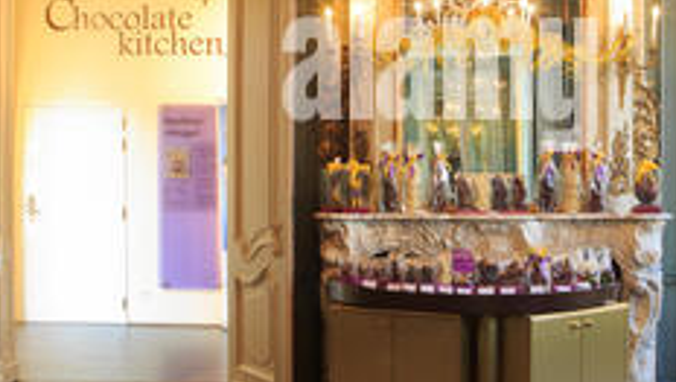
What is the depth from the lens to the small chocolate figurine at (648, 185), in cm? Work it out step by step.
Edge pixels: (647, 159), (646, 211)
Real span across the view ≈ 31.3 cm
Span in the image = √((647 − 646)² + (211 − 159)²) = 52 px
Focal length ≈ 960 px
Distance from the camera = focal length × real span ÷ span in the image = 960 × 31.3 ÷ 52 = 577.8 cm
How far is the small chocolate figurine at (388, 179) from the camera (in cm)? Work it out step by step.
Edge pixels: (388, 146), (390, 211)
Real span across the view ≈ 38.6 cm
Span in the image = √((390 − 388)² + (211 − 146)²) = 65 px
Distance from the camera = focal length × real span ÷ span in the image = 960 × 38.6 ÷ 65 = 570.1 cm
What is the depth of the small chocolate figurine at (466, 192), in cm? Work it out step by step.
Edge pixels: (462, 171), (466, 212)
Real span across the view ≈ 24.5 cm
Span in the image = √((466 − 462)² + (212 − 171)²) = 41 px
Distance from the camera = focal length × real span ÷ span in the image = 960 × 24.5 ÷ 41 = 573.7 cm
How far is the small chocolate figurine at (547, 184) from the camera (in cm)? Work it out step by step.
Edge pixels: (549, 151), (548, 211)
Real span across the view ≈ 36.4 cm
Span in the image = √((549 − 548)² + (211 − 151)²) = 60 px
Distance from the camera = focal length × real span ÷ span in the image = 960 × 36.4 ÷ 60 = 582.4 cm
